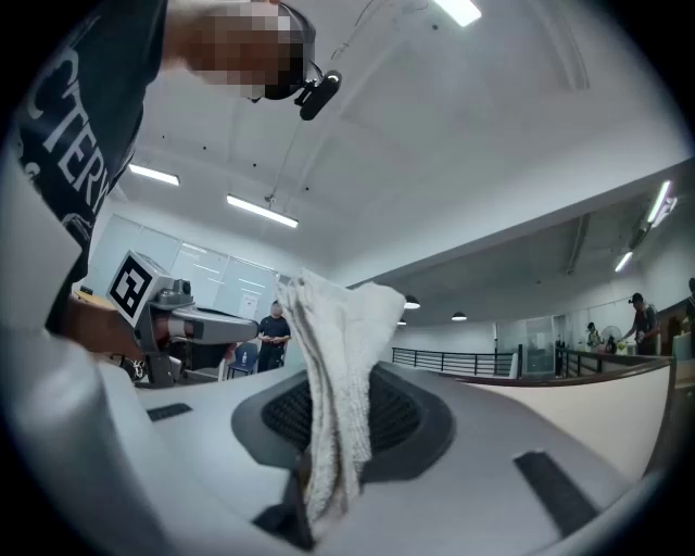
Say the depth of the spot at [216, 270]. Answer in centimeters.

about 277.0 centimeters

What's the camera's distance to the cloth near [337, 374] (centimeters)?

about 9.0 centimeters

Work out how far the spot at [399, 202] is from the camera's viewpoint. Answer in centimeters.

about 230.7 centimeters

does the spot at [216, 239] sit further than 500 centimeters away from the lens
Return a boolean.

false

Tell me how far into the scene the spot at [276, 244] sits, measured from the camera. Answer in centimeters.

about 362.7 centimeters

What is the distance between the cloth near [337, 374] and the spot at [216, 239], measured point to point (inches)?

about 161.4 inches

